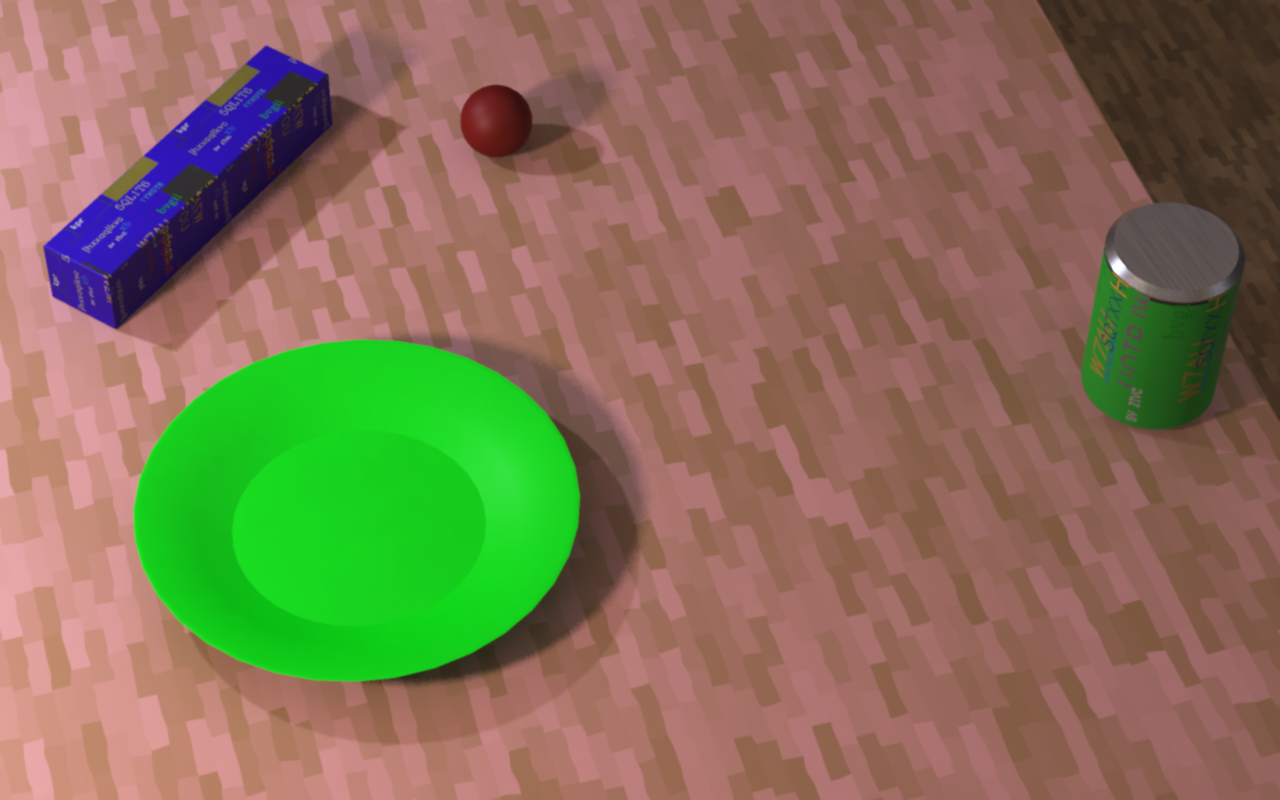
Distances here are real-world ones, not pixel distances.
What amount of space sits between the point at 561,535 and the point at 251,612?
0.165 meters

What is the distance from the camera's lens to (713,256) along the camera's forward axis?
1.736m

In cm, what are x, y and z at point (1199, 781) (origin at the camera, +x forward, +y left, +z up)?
(149.8, -27.8, -19.0)

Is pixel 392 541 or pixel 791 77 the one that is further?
pixel 791 77

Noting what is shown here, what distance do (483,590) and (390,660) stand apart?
69mm

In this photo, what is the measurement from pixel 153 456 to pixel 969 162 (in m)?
0.523

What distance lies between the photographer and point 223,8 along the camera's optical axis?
73.76 inches

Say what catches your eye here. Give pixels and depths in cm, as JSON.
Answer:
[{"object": "ball", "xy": [496, 121], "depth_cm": 175.7}, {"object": "box", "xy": [188, 187], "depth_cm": 170.7}]

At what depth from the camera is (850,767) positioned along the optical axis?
1500 mm

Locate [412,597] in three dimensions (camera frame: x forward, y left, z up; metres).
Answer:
(1.561, 0.118, -0.102)

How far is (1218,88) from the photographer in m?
3.133

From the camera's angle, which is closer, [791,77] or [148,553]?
[148,553]

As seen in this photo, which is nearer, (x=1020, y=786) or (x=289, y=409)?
(x=1020, y=786)

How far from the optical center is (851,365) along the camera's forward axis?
1681 mm

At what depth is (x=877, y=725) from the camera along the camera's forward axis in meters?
1.517

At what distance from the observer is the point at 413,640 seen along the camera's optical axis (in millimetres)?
1533

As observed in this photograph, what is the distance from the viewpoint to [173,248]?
170.5 cm

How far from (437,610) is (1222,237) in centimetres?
45.9
